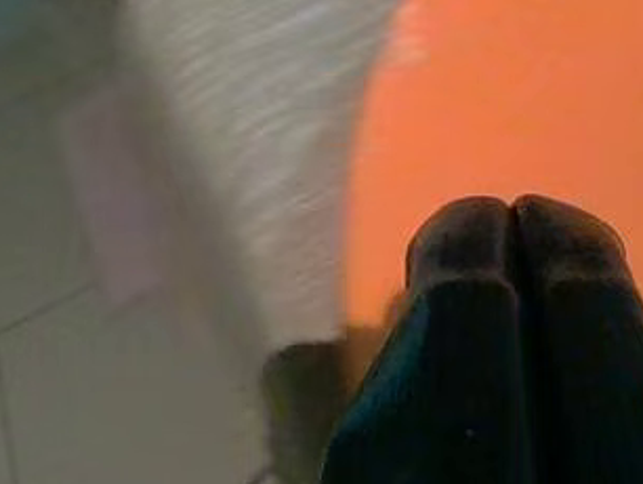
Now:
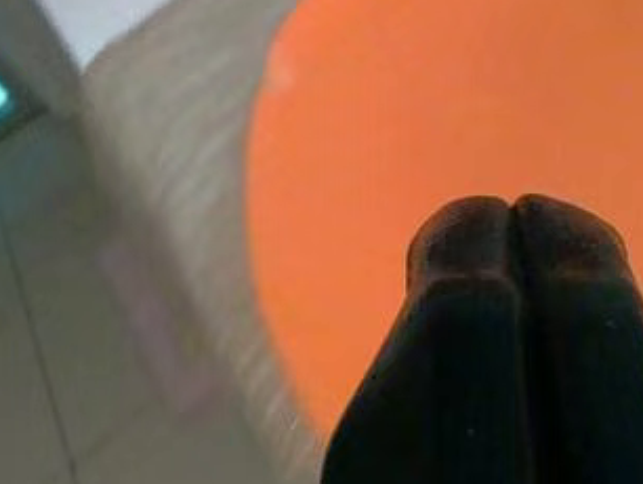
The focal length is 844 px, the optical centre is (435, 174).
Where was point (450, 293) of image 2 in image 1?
on the gripper
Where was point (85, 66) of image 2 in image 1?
out of view
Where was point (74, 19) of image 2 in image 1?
out of view
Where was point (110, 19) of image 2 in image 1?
out of view
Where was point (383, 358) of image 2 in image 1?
on the gripper
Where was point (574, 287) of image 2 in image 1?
on the gripper
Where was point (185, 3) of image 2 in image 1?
out of view
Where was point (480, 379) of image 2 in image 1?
on the gripper
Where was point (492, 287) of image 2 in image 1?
on the gripper
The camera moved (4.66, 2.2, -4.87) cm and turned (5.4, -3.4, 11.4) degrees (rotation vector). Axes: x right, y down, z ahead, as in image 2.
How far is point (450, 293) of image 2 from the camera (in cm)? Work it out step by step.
Match in image 1: it moves with the camera, so can't triangulate
Depth by eye ≈ 7.4 cm
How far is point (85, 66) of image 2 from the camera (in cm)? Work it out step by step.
Match in image 1: out of view, so can't triangulate
Depth by eye ≈ 31.8 cm
